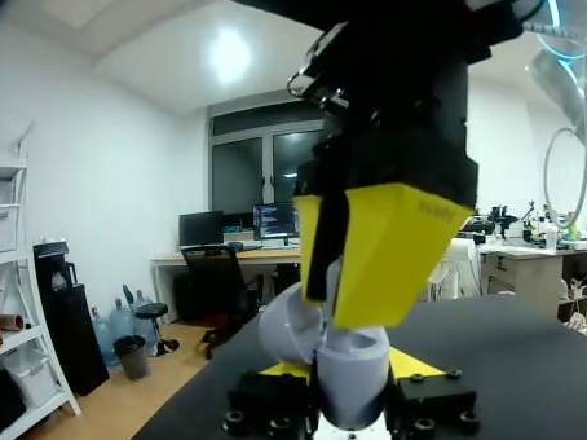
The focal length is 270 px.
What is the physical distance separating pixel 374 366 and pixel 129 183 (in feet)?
9.07

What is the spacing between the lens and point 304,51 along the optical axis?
214.0 centimetres

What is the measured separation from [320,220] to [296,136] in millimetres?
3166

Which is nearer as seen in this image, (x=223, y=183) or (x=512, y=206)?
(x=512, y=206)

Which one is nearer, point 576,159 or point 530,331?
point 530,331

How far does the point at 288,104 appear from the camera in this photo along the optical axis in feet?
10.19

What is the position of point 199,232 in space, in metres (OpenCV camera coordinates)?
(-0.991, 0.109, 2.744)

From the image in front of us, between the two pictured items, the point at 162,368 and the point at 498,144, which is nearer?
the point at 162,368

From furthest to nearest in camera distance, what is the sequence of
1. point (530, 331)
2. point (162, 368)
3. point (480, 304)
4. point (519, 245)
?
point (162, 368)
point (519, 245)
point (480, 304)
point (530, 331)

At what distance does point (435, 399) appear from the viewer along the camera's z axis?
59 mm

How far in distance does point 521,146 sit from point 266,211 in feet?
9.00

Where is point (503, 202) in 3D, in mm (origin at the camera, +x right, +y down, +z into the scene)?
(2067, -230, 2128)

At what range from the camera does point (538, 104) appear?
1.97 metres

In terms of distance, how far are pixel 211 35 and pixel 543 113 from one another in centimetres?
349.0

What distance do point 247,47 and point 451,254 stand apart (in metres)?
2.25

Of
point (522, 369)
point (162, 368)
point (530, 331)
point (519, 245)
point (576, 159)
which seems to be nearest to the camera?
point (522, 369)

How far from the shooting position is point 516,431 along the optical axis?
0.445 ft

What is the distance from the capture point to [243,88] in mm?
2796

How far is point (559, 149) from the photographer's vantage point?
76.35 inches

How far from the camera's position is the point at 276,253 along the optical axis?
7.326 feet

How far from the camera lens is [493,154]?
7.095ft

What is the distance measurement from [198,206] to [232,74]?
1626mm

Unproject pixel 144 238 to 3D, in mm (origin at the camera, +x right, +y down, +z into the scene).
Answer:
(-1504, 144, 2419)
